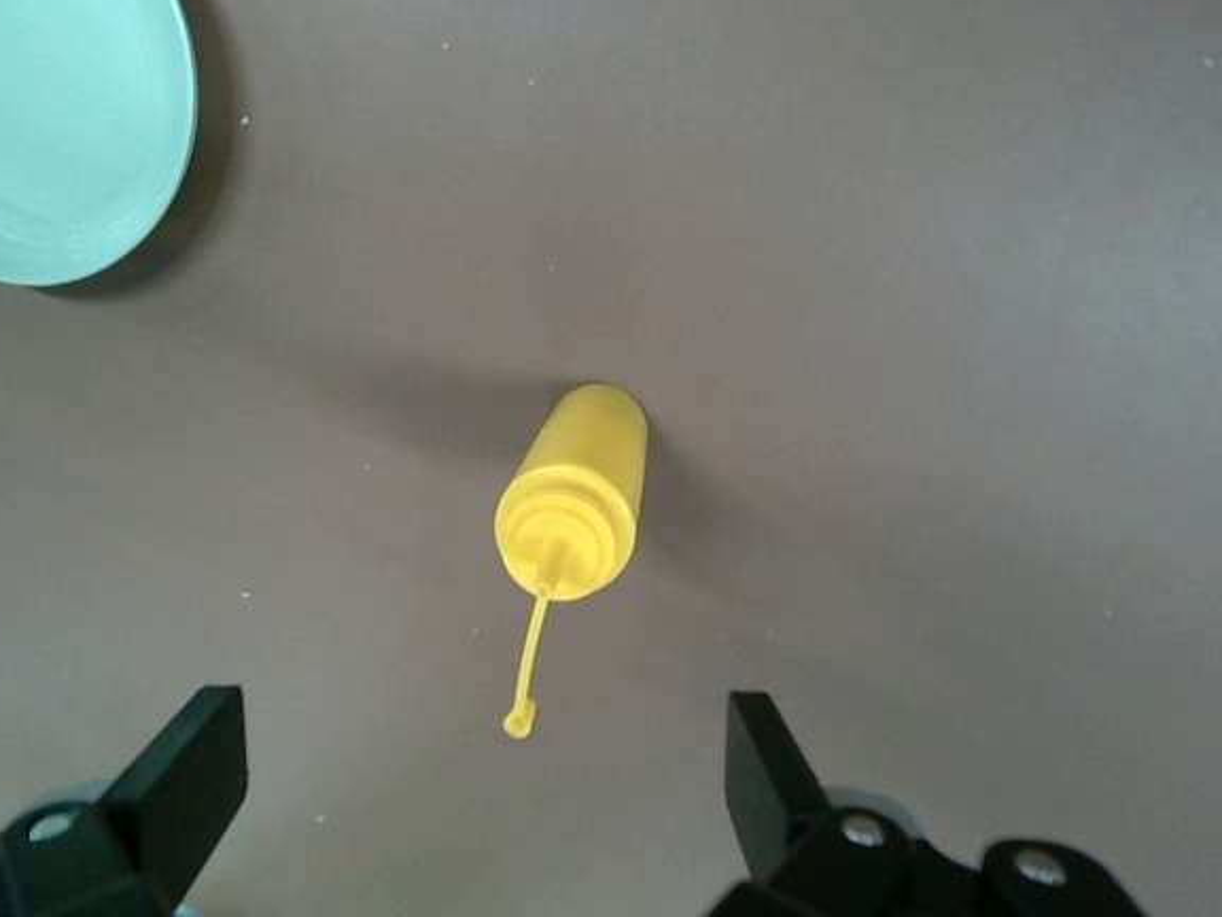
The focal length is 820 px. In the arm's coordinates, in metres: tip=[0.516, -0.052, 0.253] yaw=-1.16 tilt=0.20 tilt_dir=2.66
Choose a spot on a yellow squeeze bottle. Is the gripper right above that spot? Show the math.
Yellow squeeze bottle: at (569, 508)
Spot straight below the gripper: (562, 520)
Offset right in the image ≈ 0.002 m
Offset up in the image ≈ 0.002 m
Image right, in the arm's axes = (cos(yaw), sin(yaw)) = (cos(-1.16), sin(-1.16)) = (0.399, -0.917)
Image up, in the arm's axes = (-sin(yaw), cos(yaw)) = (0.917, 0.399)
Move = offset right * image right + offset up * image up = 0.002 * (0.399, -0.917) + 0.002 * (0.917, 0.399) = (0.003, -0.001) m
Target = tip + move = (0.516, -0.052) + (0.003, -0.001) = (0.519, -0.053) m
Distance to move = sqrt(0.003^2 + (-0.001)^2) = 0.003 m
Lined up (within 0.02 m)? 0.003 < 0.02, so yes
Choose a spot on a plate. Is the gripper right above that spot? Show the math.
Plate: at (30, 90)
Spot straight below the gripper: (562, 520)
Offset right in the image ≈ -0.285 m
Offset up in the image ≈ 0.158 m
Image right, in the arm's axes = (cos(yaw), sin(yaw)) = (cos(-1.16), sin(-1.16)) = (0.399, -0.917)
Image up, in the arm's axes = (-sin(yaw), cos(yaw)) = (0.917, 0.399)
Move = offset right * image right + offset up * image up = -0.285 * (0.399, -0.917) + 0.158 * (0.917, 0.399) = (0.031, 0.324) m
Target = tip + move = (0.516, -0.052) + (0.031, 0.324) = (0.547, 0.272) m
Distance to move = sqrt(0.031^2 + 0.324^2) = 0.325 m
Lined up (within 0.02 m)? 0.325 >= 0.02, so no
